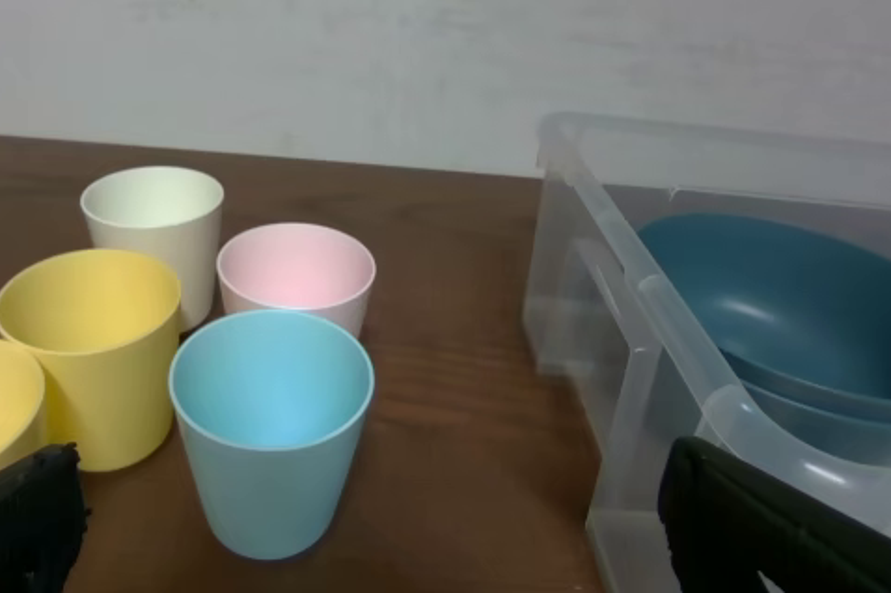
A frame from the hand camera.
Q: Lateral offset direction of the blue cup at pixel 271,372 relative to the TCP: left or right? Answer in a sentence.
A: With the gripper as reference, the blue cup at pixel 271,372 sits to the left.
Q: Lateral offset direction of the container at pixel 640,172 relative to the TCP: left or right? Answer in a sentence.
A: With the gripper as reference, the container at pixel 640,172 sits to the right.
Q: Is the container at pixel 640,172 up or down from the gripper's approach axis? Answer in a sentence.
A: To aim directly at the container at pixel 640,172, the end effector must shift, in its own frame, down.
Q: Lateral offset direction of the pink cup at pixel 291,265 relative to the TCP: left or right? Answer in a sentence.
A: With the gripper as reference, the pink cup at pixel 291,265 sits to the left.
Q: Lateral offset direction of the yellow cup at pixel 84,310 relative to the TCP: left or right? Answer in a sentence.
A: With the gripper as reference, the yellow cup at pixel 84,310 sits to the left.
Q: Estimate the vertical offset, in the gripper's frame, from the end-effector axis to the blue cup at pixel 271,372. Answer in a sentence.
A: In gripper coordinates, the vertical correction needed to align with the blue cup at pixel 271,372 is 9.7 centimetres down.
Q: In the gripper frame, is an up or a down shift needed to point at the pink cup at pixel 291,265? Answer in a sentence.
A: For pointing at the pink cup at pixel 291,265, the required vertical shift in the end effector's frame is down.
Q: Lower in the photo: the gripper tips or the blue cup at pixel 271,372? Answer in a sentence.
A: The gripper tips are lower in the photo.
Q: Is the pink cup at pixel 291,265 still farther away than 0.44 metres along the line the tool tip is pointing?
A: No.
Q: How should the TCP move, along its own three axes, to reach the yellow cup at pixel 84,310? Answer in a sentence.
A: Using the gripper's own axes, the move from the fingertips to the yellow cup at pixel 84,310 is 14.3 centimetres left, 9.0 centimetres down and 19.8 centimetres forward.
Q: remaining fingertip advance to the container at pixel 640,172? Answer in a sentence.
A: To be level with the container at pixel 640,172, the gripper must still advance 28.4 centimetres.
